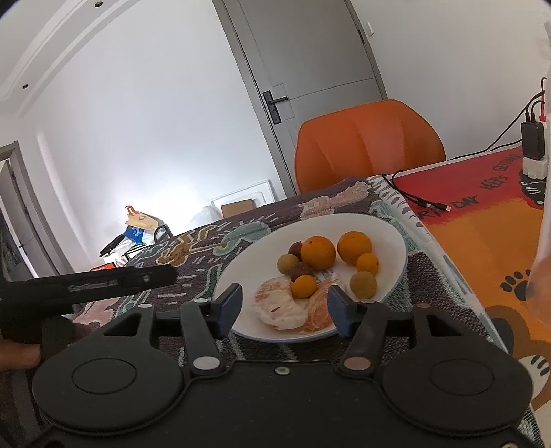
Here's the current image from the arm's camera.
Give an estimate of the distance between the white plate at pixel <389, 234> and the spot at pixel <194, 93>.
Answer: About 1.77 m, straight-line.
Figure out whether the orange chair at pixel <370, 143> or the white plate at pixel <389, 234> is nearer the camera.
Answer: That would be the white plate.
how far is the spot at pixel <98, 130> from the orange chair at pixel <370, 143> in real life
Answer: Looks like 2.14 m.
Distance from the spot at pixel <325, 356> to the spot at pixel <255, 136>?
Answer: Around 1.67 m, point to point.
